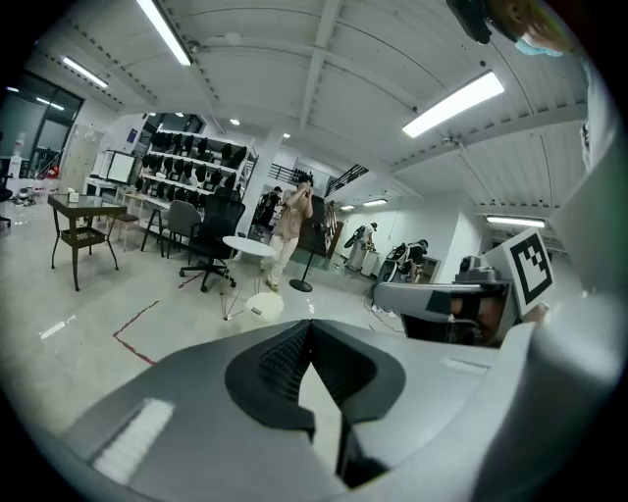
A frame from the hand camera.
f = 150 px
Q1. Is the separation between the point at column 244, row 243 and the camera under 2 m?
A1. yes

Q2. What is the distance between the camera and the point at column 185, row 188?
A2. ~1.7 m

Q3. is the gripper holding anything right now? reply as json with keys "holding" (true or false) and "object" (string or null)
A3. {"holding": false, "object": null}

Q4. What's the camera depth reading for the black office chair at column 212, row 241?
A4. ~1.6 m

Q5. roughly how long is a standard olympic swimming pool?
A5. an olympic swimming pool is 50 metres long.

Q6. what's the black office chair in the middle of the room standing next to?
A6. it's next to a small round white table.

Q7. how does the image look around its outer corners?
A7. the corners go dark and the view bends there, like a fisheye lens.

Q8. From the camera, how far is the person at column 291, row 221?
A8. ~2.0 m

